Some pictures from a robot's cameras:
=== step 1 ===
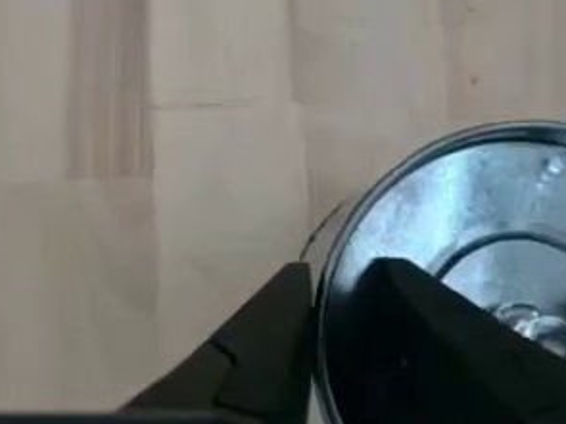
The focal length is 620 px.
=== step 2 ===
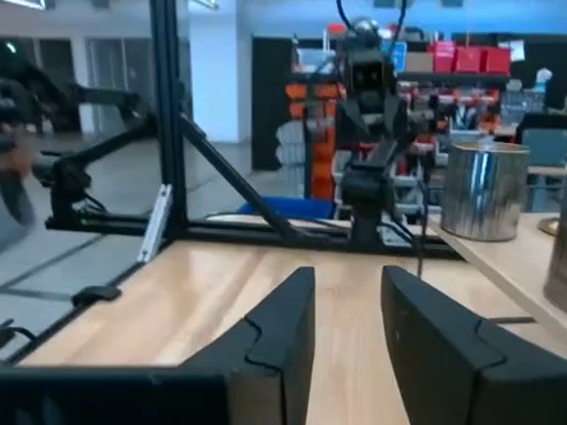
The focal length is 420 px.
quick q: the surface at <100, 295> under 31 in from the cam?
yes
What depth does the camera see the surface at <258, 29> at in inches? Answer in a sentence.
The camera sees the surface at <258, 29> at a depth of 184.9 in.
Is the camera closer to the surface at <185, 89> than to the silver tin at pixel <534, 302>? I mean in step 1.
no
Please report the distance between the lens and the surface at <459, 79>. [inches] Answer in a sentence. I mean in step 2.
Looking through the camera, the surface at <459, 79> is about 82.1 in away.
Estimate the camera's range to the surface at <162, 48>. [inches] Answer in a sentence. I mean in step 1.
The surface at <162, 48> sits 6.6 in from the camera.
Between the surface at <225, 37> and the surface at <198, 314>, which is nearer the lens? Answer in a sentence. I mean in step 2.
Between the surface at <198, 314> and the surface at <225, 37>, the lens is nearest to the surface at <198, 314>.
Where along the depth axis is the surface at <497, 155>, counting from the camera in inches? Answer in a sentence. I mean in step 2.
In camera coordinates, the surface at <497, 155> has a depth of 14.5 in.
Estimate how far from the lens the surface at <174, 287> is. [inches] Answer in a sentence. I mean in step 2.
The camera depth at the surface at <174, 287> is 24.4 in.
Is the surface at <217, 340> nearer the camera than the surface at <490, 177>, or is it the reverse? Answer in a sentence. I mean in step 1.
Of the two, the surface at <217, 340> and the surface at <490, 177>, the one nearest the camera is the surface at <217, 340>.
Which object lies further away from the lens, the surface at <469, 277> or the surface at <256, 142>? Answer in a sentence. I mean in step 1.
Checking the surface at <469, 277> against the surface at <256, 142>, the farther from the camera turns out to be the surface at <256, 142>.
